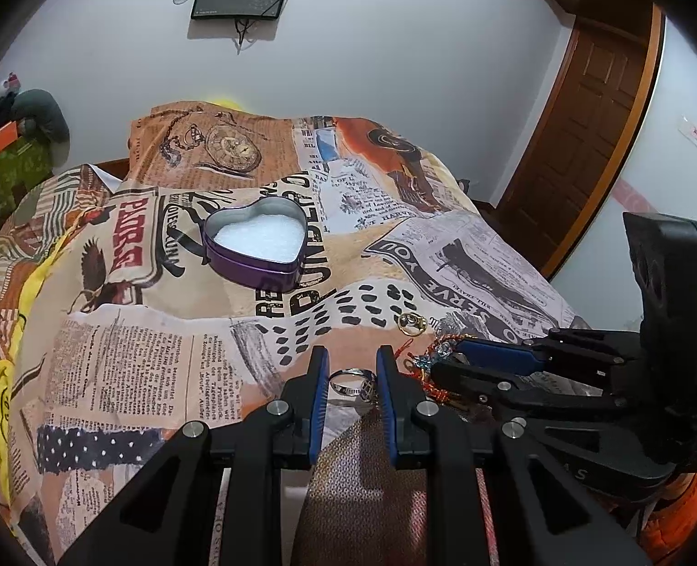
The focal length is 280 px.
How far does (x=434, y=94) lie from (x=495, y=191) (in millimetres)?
1082

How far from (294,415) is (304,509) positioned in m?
0.06

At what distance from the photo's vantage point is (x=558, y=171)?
1.45 m

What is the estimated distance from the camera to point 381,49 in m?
1.06

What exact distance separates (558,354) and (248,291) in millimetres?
237

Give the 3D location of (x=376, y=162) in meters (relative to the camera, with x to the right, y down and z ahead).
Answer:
(0.067, -0.291, 0.633)

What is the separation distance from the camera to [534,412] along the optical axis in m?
0.09

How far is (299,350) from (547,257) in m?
2.06

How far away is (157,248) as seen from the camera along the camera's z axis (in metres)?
0.23

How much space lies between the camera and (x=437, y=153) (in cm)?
165.8

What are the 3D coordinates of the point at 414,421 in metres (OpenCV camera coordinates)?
(0.020, 0.042, 0.075)

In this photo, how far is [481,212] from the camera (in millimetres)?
2083

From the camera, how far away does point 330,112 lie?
4.192ft

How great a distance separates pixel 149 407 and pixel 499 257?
0.43 metres

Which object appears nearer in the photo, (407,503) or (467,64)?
(407,503)

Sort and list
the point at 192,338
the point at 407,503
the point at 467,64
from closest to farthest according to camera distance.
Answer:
the point at 407,503
the point at 192,338
the point at 467,64

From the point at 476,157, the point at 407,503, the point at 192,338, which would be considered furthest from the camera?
the point at 476,157

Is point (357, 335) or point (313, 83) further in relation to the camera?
point (313, 83)

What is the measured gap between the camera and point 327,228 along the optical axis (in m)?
0.31

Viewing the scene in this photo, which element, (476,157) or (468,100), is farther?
(476,157)

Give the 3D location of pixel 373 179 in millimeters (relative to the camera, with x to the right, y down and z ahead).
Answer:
(43, -184, 471)

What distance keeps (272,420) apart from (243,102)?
4.766 feet

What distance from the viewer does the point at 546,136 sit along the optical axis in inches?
58.21
